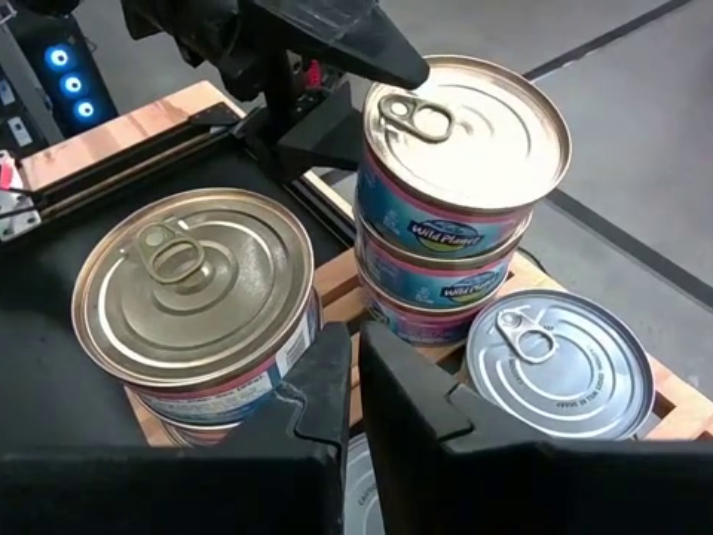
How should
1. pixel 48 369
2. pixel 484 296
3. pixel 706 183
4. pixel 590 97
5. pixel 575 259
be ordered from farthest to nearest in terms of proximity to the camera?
pixel 590 97 > pixel 706 183 > pixel 575 259 > pixel 48 369 > pixel 484 296

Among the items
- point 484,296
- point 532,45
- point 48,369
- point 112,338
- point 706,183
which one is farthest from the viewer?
point 532,45

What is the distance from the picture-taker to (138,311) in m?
0.162

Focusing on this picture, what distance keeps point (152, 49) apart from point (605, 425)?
291.4cm

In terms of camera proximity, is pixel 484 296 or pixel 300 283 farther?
pixel 484 296

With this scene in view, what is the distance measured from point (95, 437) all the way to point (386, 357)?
442 millimetres

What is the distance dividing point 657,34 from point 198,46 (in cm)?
312.0

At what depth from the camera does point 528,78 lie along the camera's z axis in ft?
8.025

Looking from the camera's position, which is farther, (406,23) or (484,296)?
(406,23)

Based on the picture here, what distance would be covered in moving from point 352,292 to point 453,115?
0.473ft

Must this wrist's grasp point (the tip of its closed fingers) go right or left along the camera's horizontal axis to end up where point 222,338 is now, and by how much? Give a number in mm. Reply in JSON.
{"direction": "left", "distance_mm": 45}

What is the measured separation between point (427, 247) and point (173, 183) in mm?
524

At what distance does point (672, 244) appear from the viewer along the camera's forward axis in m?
1.767

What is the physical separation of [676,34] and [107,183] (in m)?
3.035

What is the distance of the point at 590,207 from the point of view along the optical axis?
188.4cm

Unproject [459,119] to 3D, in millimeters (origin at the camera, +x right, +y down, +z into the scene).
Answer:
(43, -62, 206)

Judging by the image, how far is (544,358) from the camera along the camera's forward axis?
0.245 metres

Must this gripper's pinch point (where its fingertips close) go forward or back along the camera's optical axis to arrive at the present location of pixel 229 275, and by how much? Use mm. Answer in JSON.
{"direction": "forward", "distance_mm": 59}

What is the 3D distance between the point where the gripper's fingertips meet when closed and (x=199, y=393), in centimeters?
6.9

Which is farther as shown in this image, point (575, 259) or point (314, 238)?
point (575, 259)

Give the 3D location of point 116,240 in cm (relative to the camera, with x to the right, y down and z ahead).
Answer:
(-9.2, -1.1, 17.8)

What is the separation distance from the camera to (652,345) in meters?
1.513

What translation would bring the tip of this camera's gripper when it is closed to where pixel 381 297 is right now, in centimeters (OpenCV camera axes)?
(1.1, -0.2, 15.1)

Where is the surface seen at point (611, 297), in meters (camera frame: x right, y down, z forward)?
(0.818, 0.098, 1.624)

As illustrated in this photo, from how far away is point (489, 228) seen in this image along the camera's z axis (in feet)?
0.647

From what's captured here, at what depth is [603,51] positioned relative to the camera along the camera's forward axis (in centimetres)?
256.6

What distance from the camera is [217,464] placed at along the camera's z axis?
0.034 meters
